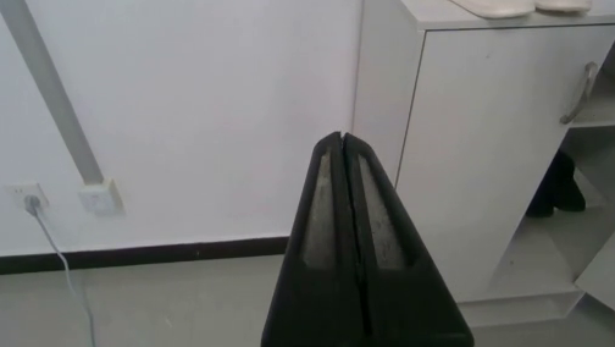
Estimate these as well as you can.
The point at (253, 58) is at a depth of 0.688 metres.
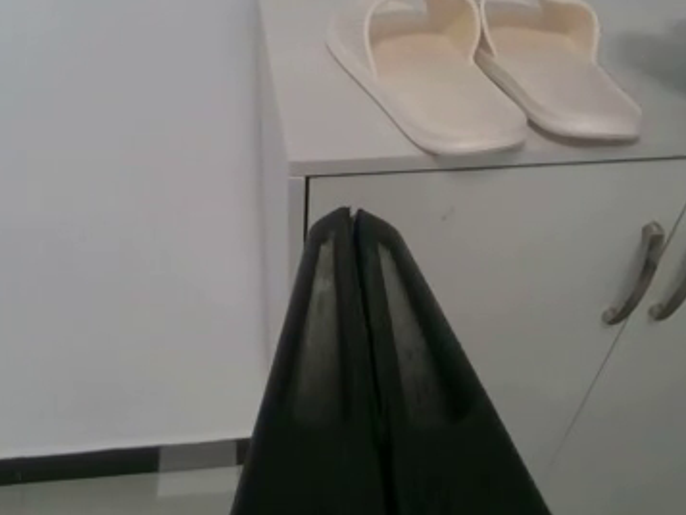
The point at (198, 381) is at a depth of 0.825 metres.
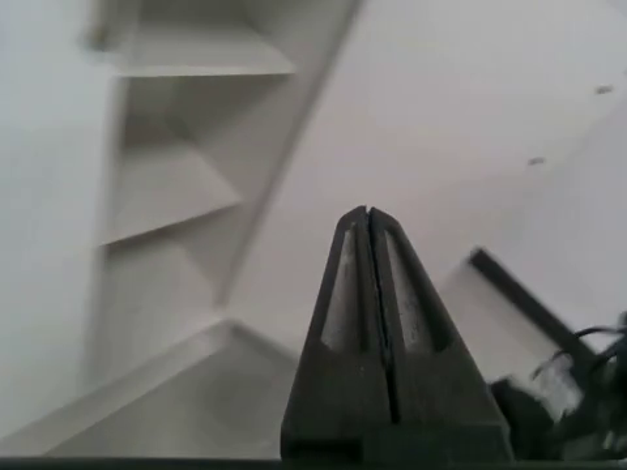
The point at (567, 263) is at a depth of 1.013 metres.
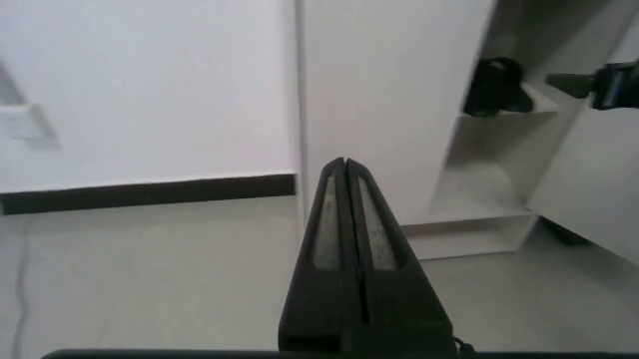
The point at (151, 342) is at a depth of 0.574 metres.
